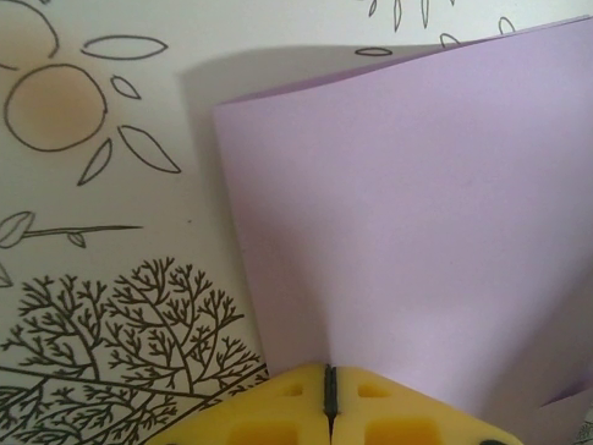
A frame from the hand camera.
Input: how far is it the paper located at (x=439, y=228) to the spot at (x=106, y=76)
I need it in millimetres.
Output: 68 millimetres
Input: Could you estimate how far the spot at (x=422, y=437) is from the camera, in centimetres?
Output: 7 centimetres
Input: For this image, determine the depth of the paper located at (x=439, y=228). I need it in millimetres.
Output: 98 millimetres
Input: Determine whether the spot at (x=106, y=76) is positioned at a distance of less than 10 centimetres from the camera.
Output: Yep
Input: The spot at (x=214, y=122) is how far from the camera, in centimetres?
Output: 8 centimetres
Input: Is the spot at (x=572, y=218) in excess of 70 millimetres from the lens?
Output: Yep
